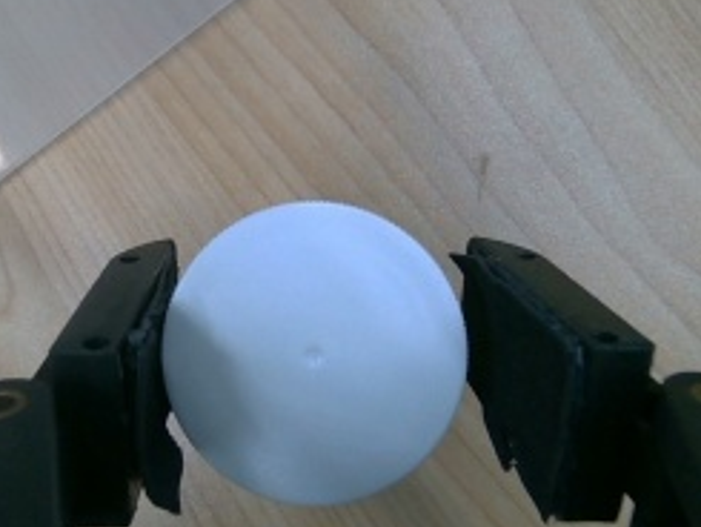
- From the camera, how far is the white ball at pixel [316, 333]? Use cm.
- approximately 7.0 centimetres
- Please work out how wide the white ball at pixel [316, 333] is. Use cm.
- approximately 3.4 centimetres
